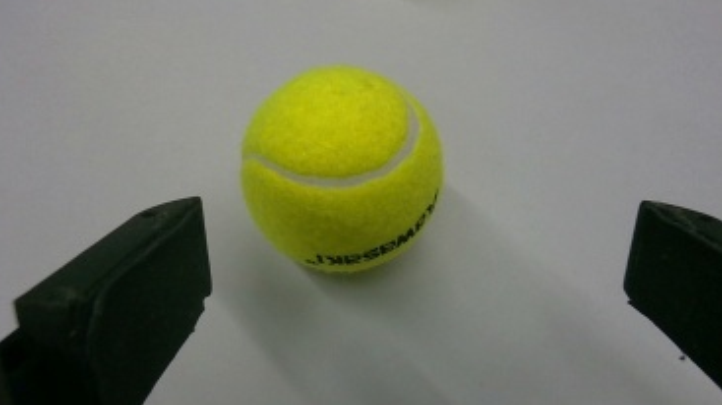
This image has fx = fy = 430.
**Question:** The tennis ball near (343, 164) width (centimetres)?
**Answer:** 5.9

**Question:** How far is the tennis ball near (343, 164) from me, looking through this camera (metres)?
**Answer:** 0.111

